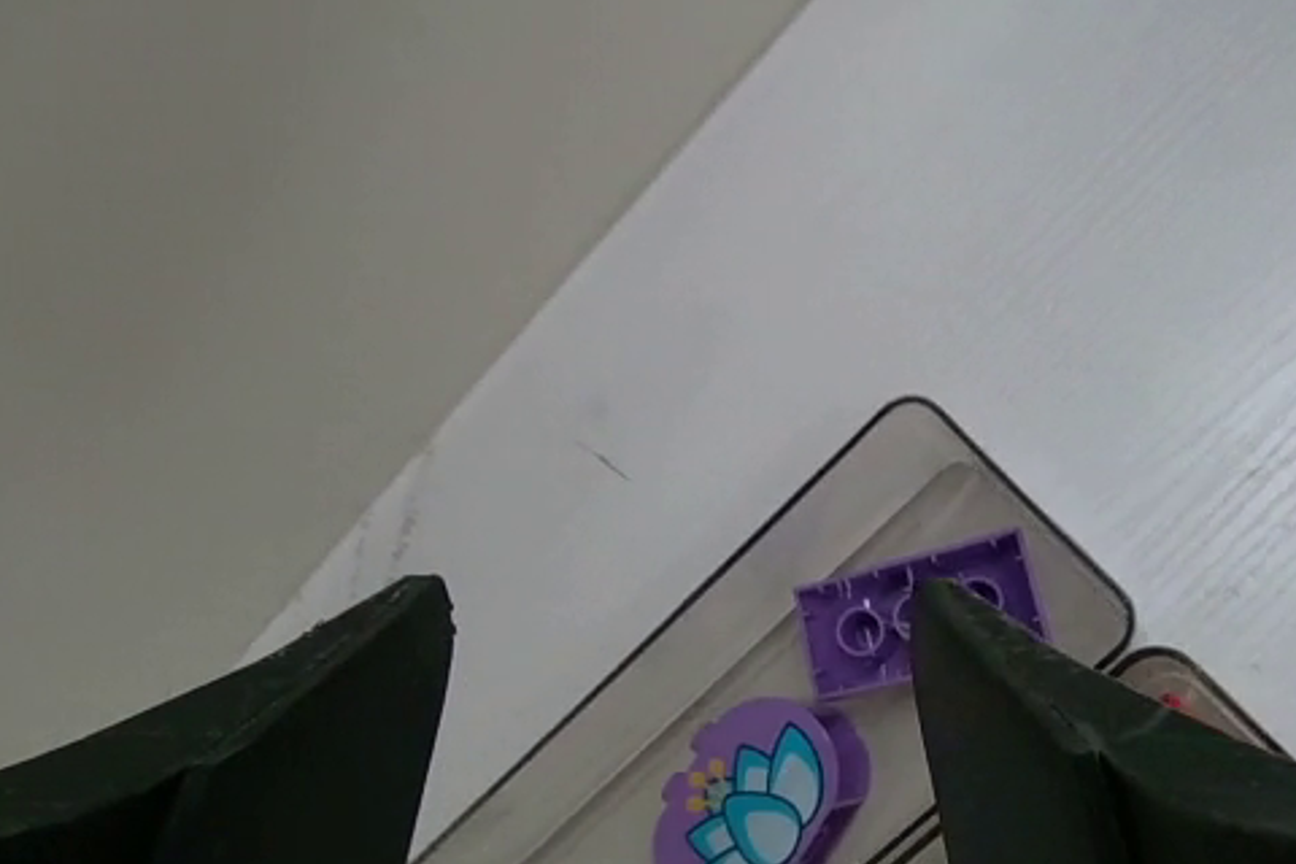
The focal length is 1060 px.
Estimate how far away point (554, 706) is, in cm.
34.4
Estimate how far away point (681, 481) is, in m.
0.341
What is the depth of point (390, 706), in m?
0.125
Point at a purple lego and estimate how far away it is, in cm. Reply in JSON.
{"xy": [762, 805], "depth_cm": 27.3}
